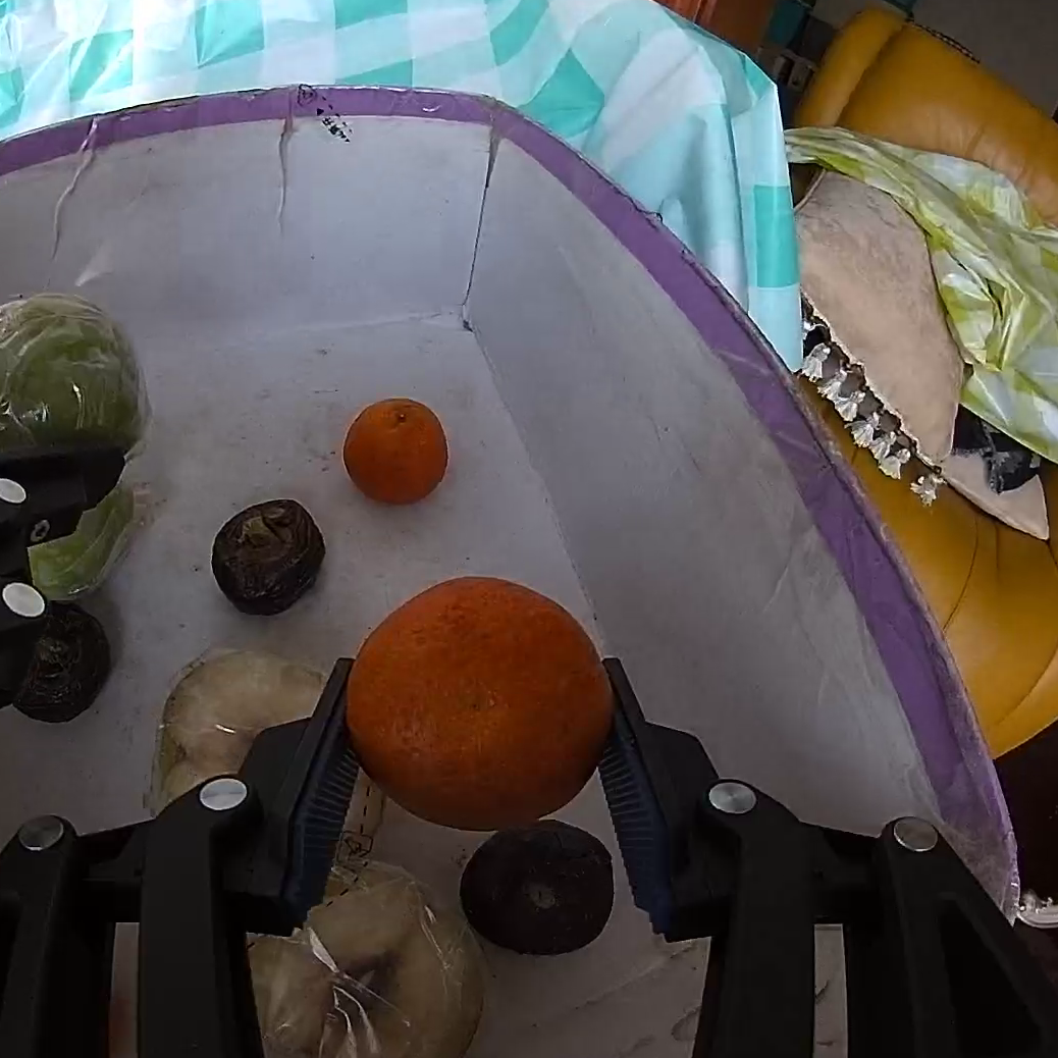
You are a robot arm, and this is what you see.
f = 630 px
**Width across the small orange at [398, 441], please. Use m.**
The small orange at [398, 441]: about 0.036 m.

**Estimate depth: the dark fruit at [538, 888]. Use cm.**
About 14.3 cm from the camera.

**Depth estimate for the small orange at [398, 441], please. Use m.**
Around 0.211 m.

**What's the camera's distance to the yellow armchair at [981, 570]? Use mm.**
591 mm.

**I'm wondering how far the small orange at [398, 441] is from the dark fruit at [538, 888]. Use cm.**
My estimate is 14.6 cm.

